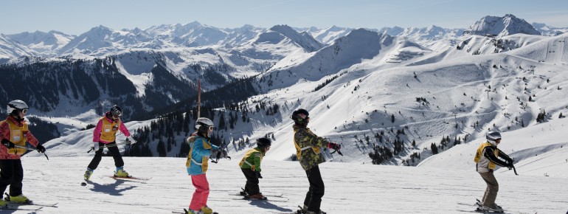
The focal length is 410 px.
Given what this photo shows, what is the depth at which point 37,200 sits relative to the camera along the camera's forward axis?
37.1 feet

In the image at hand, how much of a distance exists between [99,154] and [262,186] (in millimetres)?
5864

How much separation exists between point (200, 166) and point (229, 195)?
3.86m

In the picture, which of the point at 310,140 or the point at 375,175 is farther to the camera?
the point at 375,175

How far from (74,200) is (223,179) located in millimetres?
5702

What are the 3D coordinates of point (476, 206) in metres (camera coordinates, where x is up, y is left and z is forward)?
(-3.03, -5.83, 12.36)

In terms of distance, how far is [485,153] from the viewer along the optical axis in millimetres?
11281

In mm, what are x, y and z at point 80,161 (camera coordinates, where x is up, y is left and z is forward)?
(-2657, 9997, 19969)

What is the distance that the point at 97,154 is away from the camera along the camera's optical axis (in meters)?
14.3

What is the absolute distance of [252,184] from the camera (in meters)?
12.3

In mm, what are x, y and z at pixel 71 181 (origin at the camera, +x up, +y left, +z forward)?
(-2640, 7505, 14367)

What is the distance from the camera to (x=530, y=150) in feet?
126

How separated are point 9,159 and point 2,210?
1.30 m

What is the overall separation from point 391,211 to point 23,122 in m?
10.4

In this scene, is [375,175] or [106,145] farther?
[375,175]

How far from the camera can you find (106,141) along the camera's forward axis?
1456cm

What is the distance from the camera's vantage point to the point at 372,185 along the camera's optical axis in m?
15.9

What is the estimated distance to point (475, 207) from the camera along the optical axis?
40.2 feet

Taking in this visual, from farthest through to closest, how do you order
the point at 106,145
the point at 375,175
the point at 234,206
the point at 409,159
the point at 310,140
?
the point at 409,159
the point at 375,175
the point at 106,145
the point at 234,206
the point at 310,140

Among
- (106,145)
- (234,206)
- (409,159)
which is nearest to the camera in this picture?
(234,206)

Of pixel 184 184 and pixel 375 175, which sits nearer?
pixel 184 184

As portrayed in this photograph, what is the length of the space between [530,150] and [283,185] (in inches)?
1296

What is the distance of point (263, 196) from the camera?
40.9 ft
